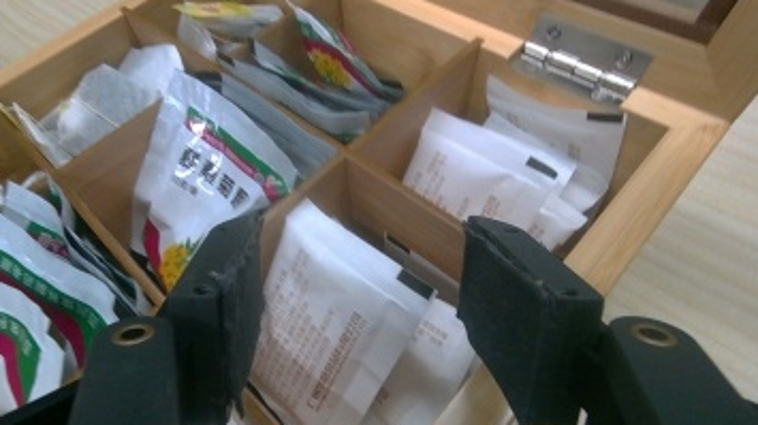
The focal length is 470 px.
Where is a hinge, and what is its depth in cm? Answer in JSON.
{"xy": [566, 52], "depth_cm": 15.7}
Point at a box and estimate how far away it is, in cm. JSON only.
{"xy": [438, 33], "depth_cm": 17.6}
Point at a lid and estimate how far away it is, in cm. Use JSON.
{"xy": [707, 43], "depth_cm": 13.2}
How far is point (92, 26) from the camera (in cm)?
20.4
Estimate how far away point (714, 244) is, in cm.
19.2
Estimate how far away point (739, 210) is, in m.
0.199
